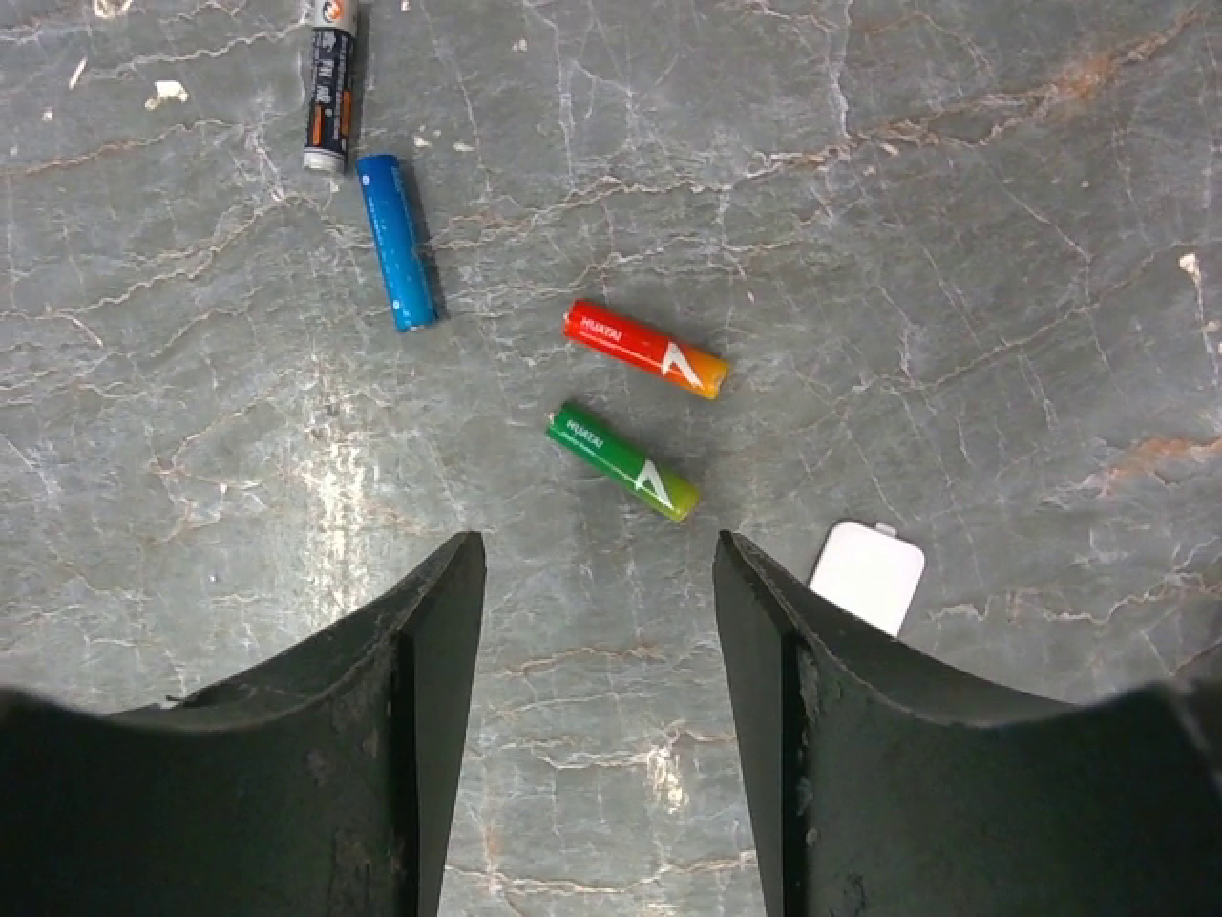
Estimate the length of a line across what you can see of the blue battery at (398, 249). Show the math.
Physical size ≈ 4.2 cm
Endpoints: (375, 155), (417, 326)
Size in the image = √((417 − 375)² + (326 − 155)²) = 176 px
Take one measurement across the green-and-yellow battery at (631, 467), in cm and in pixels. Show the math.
Physical size ≈ 4.3 cm
Endpoints: (553, 413), (693, 510)
Size in the image = √((693 − 553)² + (510 − 413)²) = 170 px
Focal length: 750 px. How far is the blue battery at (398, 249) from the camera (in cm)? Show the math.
Distance = focal length × physical size ÷ size in the image = 750 × 4.2 ÷ 176 = 17.9 cm
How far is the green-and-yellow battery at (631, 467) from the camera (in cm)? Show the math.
Distance = focal length × physical size ÷ size in the image = 750 × 4.3 ÷ 170 = 19.0 cm
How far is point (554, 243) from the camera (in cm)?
19.2
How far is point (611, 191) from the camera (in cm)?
19.1
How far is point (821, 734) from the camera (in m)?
0.080
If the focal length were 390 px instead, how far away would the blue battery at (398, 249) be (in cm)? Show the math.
Distance = focal length × physical size ÷ size in the image = 390 × 4.2 ÷ 176 = 9.3 cm
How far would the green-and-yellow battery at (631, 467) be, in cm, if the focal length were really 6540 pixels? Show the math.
Distance = focal length × physical size ÷ size in the image = 6540 × 4.3 ÷ 170 = 165.4 cm
